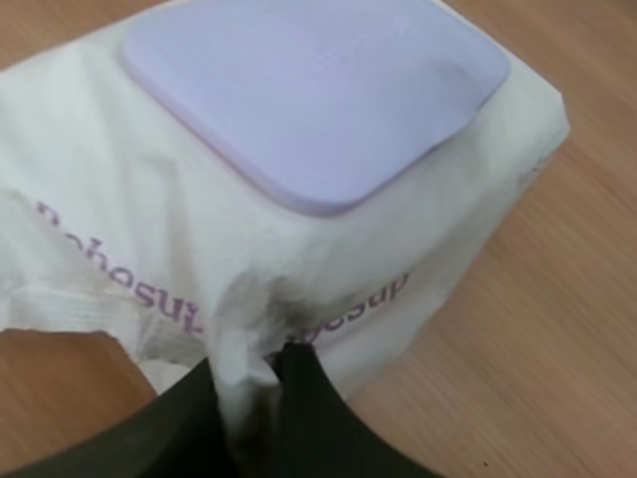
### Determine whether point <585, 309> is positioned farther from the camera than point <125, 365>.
Yes.

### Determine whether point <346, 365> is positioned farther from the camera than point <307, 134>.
Yes.

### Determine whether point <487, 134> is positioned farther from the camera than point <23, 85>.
Yes.

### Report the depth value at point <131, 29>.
Around 108 millimetres.

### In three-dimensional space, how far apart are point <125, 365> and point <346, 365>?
~66 millimetres

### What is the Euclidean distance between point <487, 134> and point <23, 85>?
The distance is about 119 millimetres.

